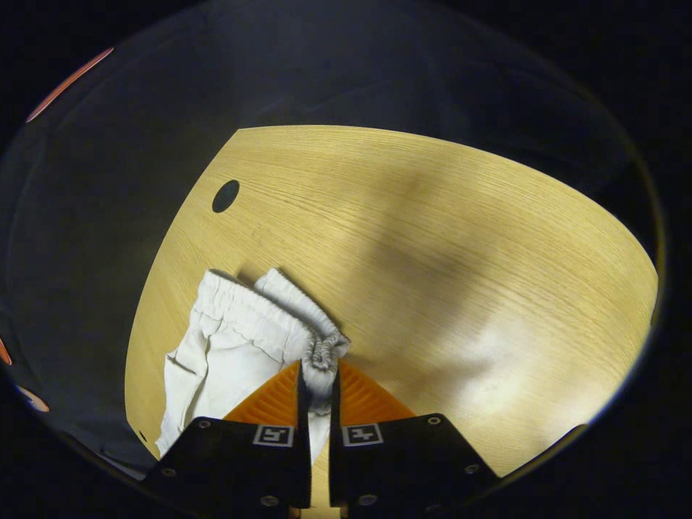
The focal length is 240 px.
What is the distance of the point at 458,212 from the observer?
0.155 m

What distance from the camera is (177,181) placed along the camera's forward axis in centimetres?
32.7

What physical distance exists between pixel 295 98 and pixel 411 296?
1.594 ft

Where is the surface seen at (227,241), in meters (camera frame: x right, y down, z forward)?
(-0.142, -0.026, 0.252)

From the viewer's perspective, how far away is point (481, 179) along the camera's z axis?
6.05 inches

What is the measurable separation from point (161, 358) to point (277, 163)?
1.257 ft

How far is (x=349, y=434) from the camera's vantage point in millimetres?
60

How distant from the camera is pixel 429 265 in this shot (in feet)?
0.498

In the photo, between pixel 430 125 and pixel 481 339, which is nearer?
pixel 481 339

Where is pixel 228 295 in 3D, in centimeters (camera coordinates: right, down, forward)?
(-9.7, 3.4, 17.3)

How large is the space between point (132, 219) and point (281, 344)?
1.264 ft

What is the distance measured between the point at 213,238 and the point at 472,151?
0.321m

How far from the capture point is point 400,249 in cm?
16.4

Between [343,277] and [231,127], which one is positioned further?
[231,127]

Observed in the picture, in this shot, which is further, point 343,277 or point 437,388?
point 343,277

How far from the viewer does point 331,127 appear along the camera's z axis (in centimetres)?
25.2

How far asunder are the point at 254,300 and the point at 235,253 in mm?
98

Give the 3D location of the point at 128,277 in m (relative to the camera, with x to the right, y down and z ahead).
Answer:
(-0.426, 0.039, 0.305)

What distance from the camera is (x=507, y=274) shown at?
127 mm

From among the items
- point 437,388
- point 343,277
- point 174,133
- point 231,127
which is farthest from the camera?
point 231,127

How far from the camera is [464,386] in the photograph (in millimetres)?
113

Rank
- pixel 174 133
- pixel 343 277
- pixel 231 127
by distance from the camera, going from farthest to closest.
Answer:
1. pixel 231 127
2. pixel 174 133
3. pixel 343 277

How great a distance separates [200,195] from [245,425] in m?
0.409
